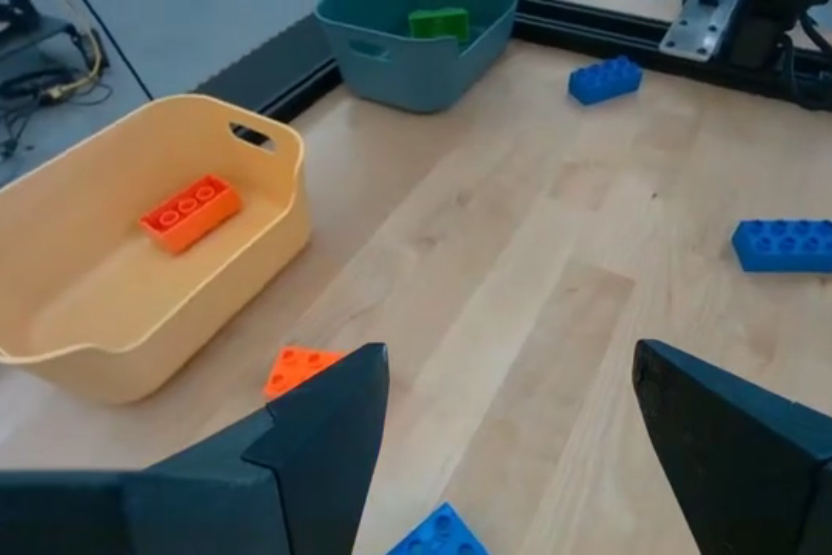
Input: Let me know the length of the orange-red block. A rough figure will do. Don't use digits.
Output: Sixty-four millimetres.
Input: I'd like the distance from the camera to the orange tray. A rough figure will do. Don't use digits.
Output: Three hundred twenty-six millimetres.
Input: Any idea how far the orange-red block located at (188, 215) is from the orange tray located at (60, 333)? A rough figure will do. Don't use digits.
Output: One hundred twelve millimetres.
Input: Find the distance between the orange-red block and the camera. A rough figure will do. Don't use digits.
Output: Three hundred sixty-five millimetres.
